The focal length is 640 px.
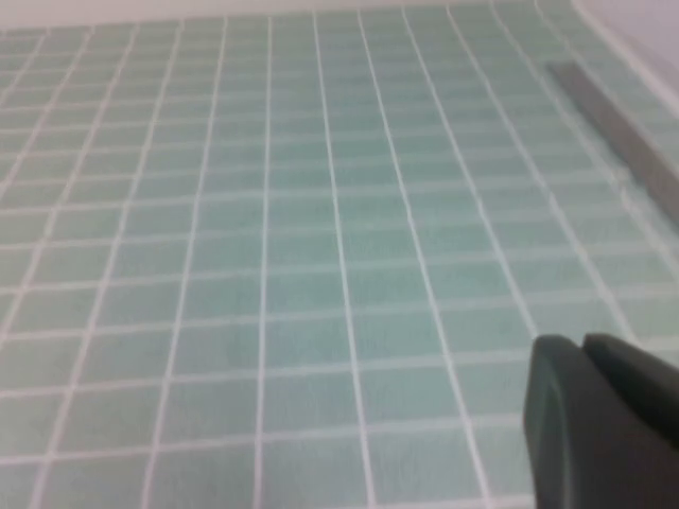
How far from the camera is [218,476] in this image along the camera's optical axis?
0.999 ft

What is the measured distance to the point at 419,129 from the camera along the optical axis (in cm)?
55.4

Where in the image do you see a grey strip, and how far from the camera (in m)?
[622,133], 0.533 m

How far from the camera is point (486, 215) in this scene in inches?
17.91

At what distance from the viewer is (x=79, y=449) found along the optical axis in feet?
1.05

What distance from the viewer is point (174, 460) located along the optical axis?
1.025ft

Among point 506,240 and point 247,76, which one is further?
point 247,76

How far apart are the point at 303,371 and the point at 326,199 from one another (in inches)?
6.57

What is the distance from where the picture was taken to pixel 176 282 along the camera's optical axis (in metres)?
0.41

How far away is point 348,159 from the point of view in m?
0.52

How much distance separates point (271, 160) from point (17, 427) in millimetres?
280

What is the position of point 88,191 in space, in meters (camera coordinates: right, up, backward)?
(-0.193, 0.060, -0.502)

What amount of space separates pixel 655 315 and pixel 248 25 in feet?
1.87

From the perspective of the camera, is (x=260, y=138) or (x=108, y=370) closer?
(x=108, y=370)

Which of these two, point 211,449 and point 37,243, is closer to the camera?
point 211,449

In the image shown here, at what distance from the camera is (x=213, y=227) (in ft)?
1.50

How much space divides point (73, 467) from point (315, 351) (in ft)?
0.44

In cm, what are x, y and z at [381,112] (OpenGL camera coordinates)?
(4.0, 14.0, -58.0)
